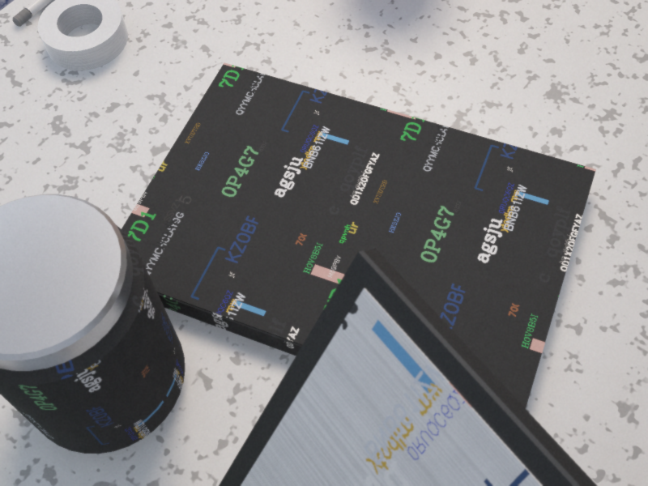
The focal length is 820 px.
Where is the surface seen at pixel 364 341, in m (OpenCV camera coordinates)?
(0.013, 0.032, 0.270)

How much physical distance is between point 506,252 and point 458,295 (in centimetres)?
4.0

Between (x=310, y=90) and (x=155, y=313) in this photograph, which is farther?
(x=310, y=90)

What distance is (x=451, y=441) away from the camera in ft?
0.826

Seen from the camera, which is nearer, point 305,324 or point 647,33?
point 305,324

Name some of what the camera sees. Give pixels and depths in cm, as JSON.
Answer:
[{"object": "book", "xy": [343, 190], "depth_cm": 49.2}, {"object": "jar", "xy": [82, 327], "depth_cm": 33.3}]

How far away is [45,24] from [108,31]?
0.046m

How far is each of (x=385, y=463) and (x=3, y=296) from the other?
17.6 centimetres

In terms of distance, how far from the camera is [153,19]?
0.596 m

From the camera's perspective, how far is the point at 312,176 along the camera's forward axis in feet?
1.636

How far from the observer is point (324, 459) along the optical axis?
29.4 centimetres

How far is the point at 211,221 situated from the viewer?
485 mm

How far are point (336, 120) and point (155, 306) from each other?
19.4 centimetres

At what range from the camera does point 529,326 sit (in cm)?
44.2

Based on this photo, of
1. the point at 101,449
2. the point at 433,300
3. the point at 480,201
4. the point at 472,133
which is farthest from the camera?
the point at 472,133

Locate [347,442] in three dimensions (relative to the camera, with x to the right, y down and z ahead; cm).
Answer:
(0.8, 6.9, 28.4)

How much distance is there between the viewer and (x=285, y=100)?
0.530 m

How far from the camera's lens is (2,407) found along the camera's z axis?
1.472 ft
